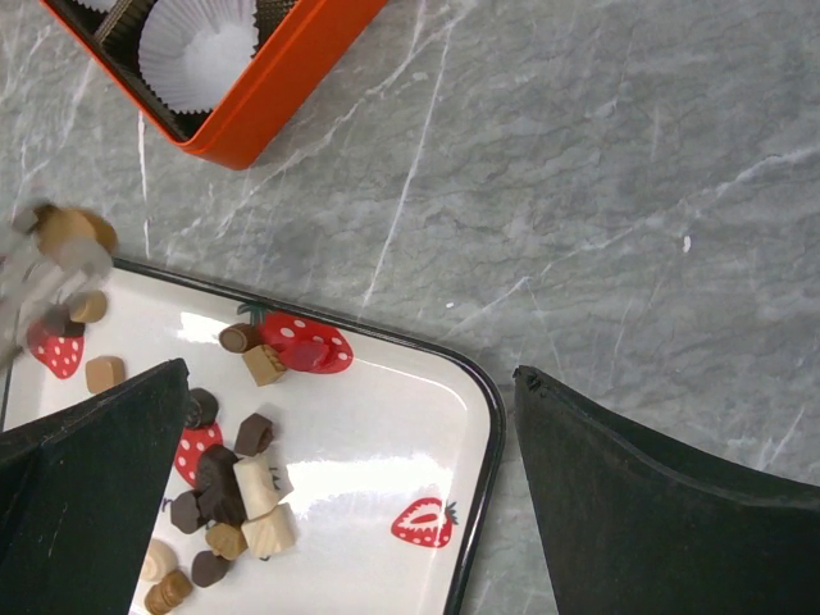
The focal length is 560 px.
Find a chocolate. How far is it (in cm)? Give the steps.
Pixel: (256, 428)
Endpoints: (249, 455), (261, 415)
Size in pixels = √((261 - 249)² + (455 - 415)²) = 42 px
Actual size ≈ 2.6 cm
Depth = focal length × actual size / size in pixels = 560 × 2.6 / 42 = 34.7 cm
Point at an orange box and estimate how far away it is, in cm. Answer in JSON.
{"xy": [223, 135], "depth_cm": 31.7}
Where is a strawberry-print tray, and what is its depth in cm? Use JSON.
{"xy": [382, 454], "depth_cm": 34.1}
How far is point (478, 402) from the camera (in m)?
0.316
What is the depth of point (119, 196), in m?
0.396
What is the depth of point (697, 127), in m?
0.288
